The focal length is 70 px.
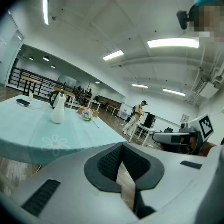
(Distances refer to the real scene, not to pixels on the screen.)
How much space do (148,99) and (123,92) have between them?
2.227m

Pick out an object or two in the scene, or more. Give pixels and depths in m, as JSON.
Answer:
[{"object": "vase", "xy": [58, 113], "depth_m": 0.433}]

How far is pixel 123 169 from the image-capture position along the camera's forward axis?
1070mm

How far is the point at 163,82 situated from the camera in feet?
9.936

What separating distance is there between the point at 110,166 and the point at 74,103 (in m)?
4.561

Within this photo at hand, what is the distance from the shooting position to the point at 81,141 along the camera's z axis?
0.397m

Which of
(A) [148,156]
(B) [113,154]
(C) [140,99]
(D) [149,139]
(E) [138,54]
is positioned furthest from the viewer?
(C) [140,99]

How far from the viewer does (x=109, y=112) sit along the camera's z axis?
620.8cm

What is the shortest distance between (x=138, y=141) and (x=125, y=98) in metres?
4.241

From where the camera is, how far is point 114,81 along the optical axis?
4827 mm

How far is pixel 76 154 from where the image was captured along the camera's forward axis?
0.068 m

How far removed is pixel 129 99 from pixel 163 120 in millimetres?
3389

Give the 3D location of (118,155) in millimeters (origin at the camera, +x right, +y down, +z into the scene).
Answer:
(9, 70, 94)

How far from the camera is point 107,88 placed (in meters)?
5.774

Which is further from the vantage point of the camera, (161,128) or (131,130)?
(161,128)

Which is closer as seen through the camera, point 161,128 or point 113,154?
point 113,154

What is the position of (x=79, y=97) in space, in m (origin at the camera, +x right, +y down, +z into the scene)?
(-2.438, -1.108, 4.692)

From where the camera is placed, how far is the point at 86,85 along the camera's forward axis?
4862mm
